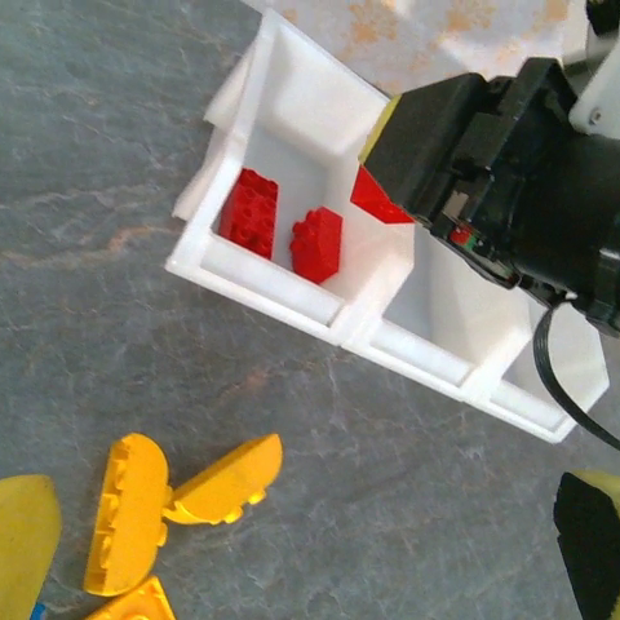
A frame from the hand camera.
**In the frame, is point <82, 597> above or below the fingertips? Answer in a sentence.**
Point <82, 597> appears below the fingertips in the frame.

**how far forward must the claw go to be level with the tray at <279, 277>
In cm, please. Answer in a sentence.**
The approach-axis offset between the TCP and the tray at <279, 277> is 20.2 centimeters.

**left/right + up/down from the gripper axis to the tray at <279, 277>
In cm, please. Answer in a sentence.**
To line the gripper up with the tray at <279, 277> in its own frame, it should move 1.4 centimeters left and 3.8 centimeters down.

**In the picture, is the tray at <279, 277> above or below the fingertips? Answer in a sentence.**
In the picture, the tray at <279, 277> is above the fingertips.

